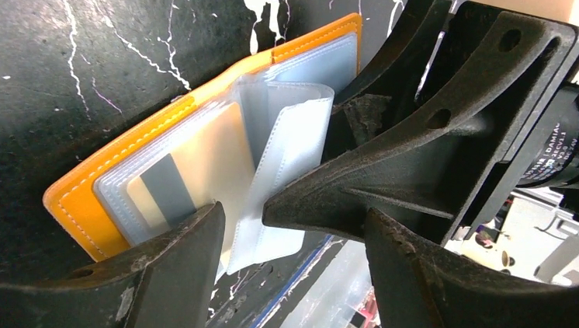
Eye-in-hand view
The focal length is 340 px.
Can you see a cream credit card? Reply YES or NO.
YES
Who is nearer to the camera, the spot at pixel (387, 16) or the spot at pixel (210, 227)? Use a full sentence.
Weighing the spot at pixel (387, 16) against the spot at pixel (210, 227) for camera distance, the nearer is the spot at pixel (210, 227).
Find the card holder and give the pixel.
(74, 206)
